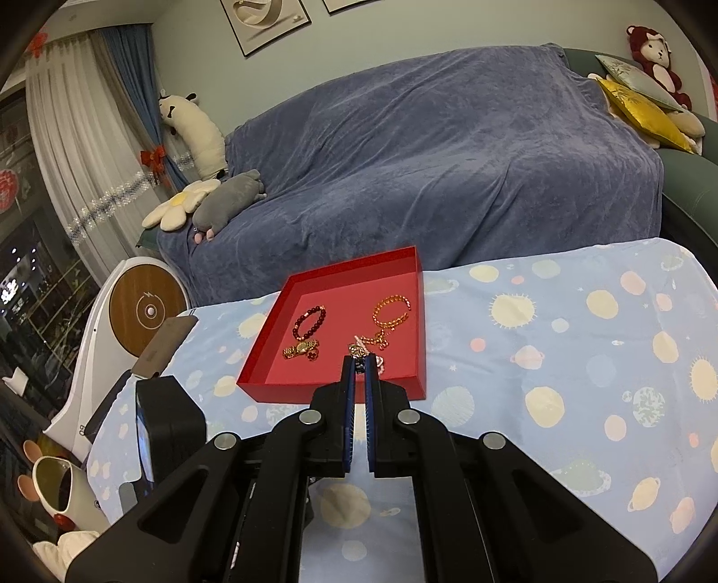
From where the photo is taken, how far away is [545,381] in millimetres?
235

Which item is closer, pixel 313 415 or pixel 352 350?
pixel 313 415

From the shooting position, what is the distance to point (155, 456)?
7.5 centimetres

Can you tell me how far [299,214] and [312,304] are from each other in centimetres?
59.6

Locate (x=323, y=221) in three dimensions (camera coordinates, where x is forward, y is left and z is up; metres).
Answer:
(0.914, 0.123, 0.236)

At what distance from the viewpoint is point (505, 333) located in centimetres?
30.4

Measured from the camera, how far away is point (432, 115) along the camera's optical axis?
3.187 feet

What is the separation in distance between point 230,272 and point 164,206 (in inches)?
25.27

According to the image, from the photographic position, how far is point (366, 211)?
859 millimetres

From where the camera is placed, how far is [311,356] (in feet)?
1.260

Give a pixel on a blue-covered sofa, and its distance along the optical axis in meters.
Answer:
[426, 157], 0.933 meters

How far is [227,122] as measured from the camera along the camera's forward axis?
1477 mm

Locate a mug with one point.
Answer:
(54, 489)

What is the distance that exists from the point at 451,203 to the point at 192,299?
50.16 inches

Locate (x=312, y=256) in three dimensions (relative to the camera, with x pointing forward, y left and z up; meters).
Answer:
(0.982, 0.169, 0.124)

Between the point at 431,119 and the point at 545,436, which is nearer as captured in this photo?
the point at 545,436

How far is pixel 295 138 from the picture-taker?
129.6cm

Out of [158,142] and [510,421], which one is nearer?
[510,421]

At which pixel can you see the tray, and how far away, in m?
(292, 390), 0.307 m

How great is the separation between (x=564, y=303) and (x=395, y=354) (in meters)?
0.241
